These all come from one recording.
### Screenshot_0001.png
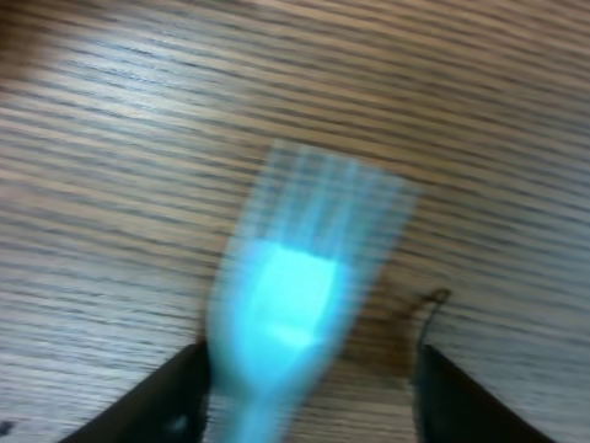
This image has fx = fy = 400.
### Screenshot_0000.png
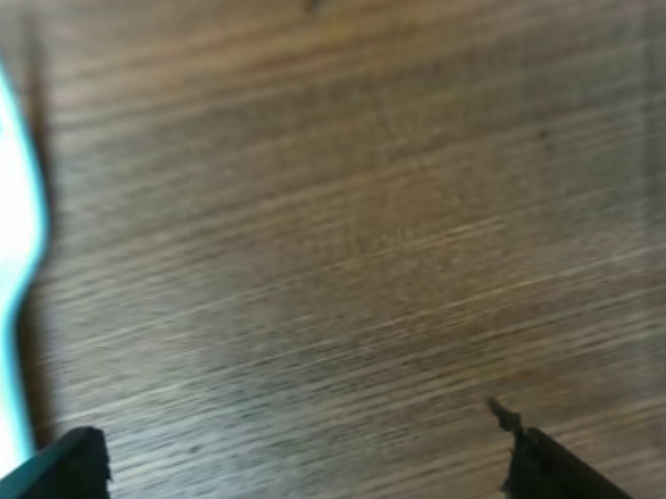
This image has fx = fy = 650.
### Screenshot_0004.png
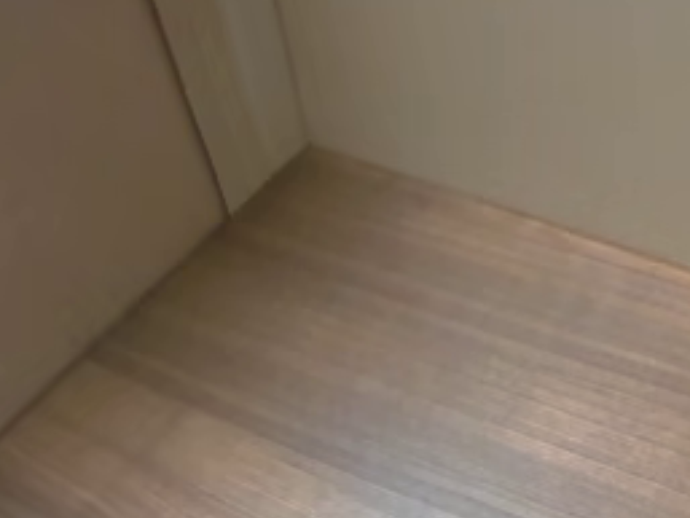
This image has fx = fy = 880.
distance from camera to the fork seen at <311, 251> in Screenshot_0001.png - 0.091 m.
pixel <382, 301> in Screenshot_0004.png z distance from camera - 0.682 m.
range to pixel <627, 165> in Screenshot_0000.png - 0.130 m.
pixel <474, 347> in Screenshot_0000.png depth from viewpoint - 0.138 m.
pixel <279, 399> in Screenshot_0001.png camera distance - 0.100 m.
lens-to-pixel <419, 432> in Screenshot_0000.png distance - 0.142 m.
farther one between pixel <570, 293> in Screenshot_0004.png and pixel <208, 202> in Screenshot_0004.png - Pixel <208, 202> in Screenshot_0004.png.
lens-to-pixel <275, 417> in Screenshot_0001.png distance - 0.102 m.
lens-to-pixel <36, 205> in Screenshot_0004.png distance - 0.640 m.
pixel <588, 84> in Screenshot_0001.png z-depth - 0.084 m.
